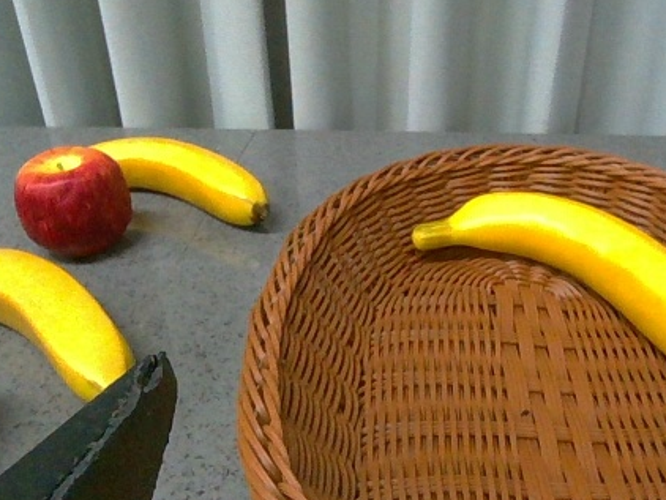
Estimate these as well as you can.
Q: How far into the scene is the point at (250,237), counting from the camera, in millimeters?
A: 440 mm
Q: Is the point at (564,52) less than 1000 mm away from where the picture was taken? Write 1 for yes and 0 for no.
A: 1
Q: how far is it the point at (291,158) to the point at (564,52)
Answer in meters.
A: 0.271 m
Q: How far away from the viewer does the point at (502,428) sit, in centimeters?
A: 27.4 cm
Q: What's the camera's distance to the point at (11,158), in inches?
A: 22.5 in
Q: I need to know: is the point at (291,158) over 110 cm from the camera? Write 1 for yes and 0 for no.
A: 0
